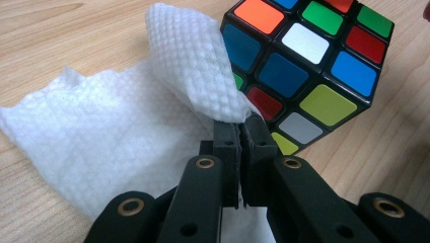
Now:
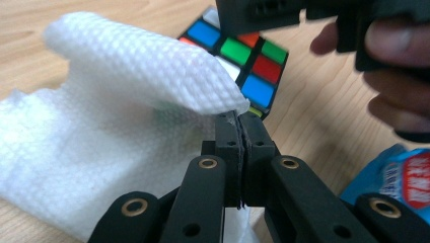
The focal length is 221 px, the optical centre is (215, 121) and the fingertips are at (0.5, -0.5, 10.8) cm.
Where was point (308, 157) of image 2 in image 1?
[396, 160]
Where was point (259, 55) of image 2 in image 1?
[353, 24]
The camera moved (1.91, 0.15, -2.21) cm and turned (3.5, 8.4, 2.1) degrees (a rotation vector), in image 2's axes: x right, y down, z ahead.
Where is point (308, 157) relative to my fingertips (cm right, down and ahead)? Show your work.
Match in image 1: (396, 160)
Lens distortion: small
Corrected for the turn = (396, 160) rotated by (-3.5, -8.4, -2.1) degrees = (350, 164)
Disparity in x = 350 - 308 = 42 px
Pixels from centre = 350 - 215 = 135 px
Depth = (focal length * move right - pixels from centre * move ahead) / disparity = (221 * 1.91 - 135 * (-2.21)) / 42 = (422.11 - (-298.35)) / 42 = 720.46 / 42 = 17.2 cm
Right of the camera = (x - centre x) * depth / focal length = (308 - 215) * 17.2 / 221 = 7.2 cm
Down from the camera = (y - centre y) * depth / focal length = (157 - 121) * 17.2 / 221 = 2.8 cm
Offset = (right, down, depth) - fingertips = (7.2, 2.8, 17.2) - (0.5, -0.5, 10.8) = (6.7, 3.3, 6.4) cm
Would closing now pinch that exact spot? no
